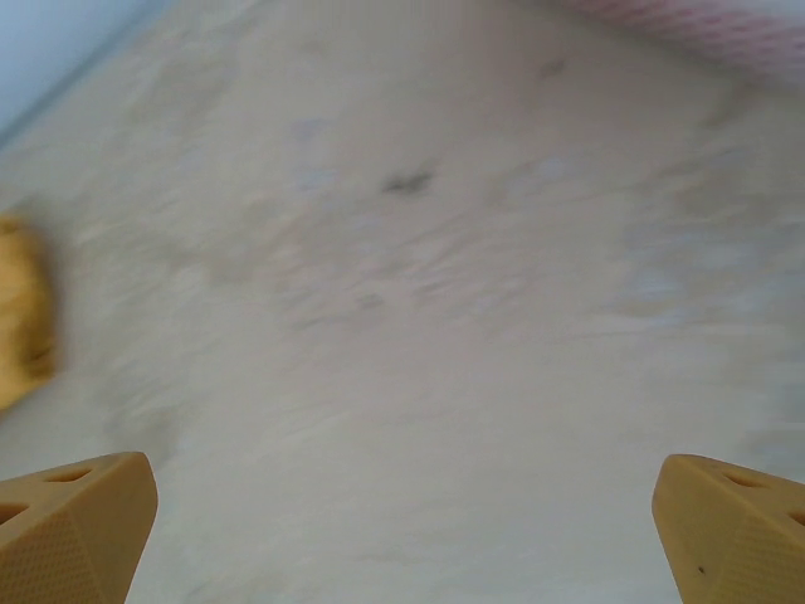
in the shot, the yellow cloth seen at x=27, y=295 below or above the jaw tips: above
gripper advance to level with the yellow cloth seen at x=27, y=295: 29.4 centimetres
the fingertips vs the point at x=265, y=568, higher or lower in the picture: higher
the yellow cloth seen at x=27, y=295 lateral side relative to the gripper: left
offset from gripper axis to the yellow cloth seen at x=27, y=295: left 31.5 centimetres, down 10.8 centimetres
